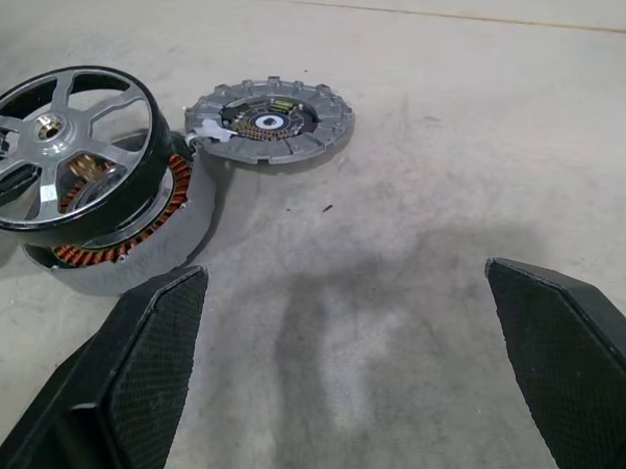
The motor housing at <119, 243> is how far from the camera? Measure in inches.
About 6.6 in
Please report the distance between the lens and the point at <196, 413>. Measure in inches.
About 5.7 in
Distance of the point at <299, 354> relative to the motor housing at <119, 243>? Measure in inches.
About 3.4 in
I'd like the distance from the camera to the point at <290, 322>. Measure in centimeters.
About 15.7 cm
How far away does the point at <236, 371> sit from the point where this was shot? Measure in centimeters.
About 15.1 cm
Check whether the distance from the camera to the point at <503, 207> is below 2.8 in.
No
